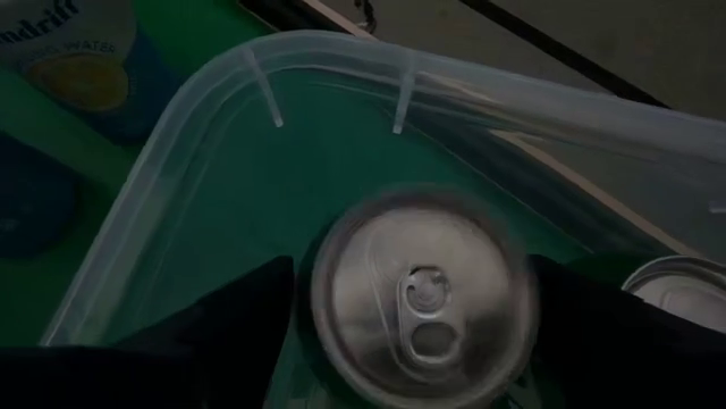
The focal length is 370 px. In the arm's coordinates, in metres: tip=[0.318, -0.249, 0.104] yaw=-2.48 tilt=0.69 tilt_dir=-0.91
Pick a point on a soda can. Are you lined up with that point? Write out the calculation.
Soda can: at (419, 298)
Spot straight below the gripper: (398, 268)
Error right in the picture ≈ 0.002 m
Error up in the picture ≈ -0.010 m
Picture right, in the arm's axes = (cos(yaw), sin(yaw)) = (cos(-2.48), sin(-2.48)) = (-0.789, -0.614)
Picture up, in the arm's axes = (-sin(yaw), cos(yaw)) = (0.614, -0.789)
Move = error right · picture right + error up · picture up = 0.002 · (-0.789, -0.614) + (-0.010) · (0.614, -0.789) = (-0.008, 0.007) m
New position = tip + move = (0.318, -0.249) + (-0.008, 0.007) = (0.310, -0.242) m
Distance to move = √((-0.008)² + 0.007²) = 0.011 m
Lined up (within 0.02 m)? 0.011 < 0.02, so yes
